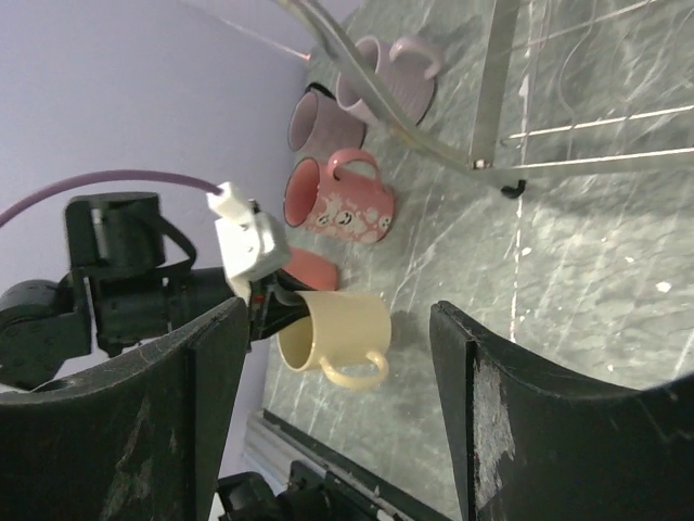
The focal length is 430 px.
Pixel [198, 384] is less than 4 cm from camera, true?

nope

Pixel [382, 244] is less than 35 cm from camera, true?

nope

Pixel [41, 262] is less than 110 cm from camera, true?

yep

Pixel [478, 348] is less than 7 cm from camera, true?

nope

Pixel [458, 448] is less than 20 cm from camera, true?

yep

Pixel [189, 40] is less than 34 cm from camera, true?

nope

Now find how far pixel [382, 244] is from pixel [478, 348]. [centimetres] Reply in plain English.

Close to 46.1 cm.

